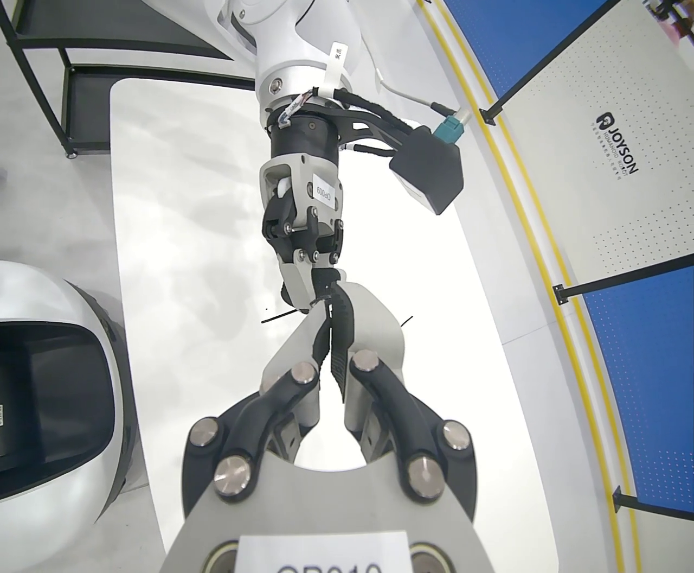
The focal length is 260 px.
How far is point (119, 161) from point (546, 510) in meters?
0.865

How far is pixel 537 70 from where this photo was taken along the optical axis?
1.331 m

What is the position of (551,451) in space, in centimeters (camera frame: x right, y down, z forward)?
(100.3, 83.7, 114.3)

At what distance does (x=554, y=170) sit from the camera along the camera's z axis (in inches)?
53.13

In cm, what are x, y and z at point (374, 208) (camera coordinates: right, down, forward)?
(6.2, -11.6, 46.7)

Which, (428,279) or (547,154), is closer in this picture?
(428,279)

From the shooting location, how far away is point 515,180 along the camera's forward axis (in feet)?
4.934

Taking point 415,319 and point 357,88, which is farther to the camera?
point 357,88

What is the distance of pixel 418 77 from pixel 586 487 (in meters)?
2.452

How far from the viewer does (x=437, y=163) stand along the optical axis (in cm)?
16.6

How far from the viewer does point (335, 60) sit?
0.175 meters

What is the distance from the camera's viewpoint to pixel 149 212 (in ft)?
1.051

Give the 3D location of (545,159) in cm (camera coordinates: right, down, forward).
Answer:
(113.7, -63.1, 137.7)

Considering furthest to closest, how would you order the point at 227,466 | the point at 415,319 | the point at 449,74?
the point at 449,74 → the point at 415,319 → the point at 227,466

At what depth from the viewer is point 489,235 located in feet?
4.393

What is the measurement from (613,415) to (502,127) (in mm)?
1724

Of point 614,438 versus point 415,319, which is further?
point 614,438

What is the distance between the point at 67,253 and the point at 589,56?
88.72 inches

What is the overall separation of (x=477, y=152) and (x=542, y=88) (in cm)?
45.1

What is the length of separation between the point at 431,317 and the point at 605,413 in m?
1.623

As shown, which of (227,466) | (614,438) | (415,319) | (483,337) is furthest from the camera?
(614,438)

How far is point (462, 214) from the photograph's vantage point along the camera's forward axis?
130.0 cm

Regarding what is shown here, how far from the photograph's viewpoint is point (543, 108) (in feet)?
4.402
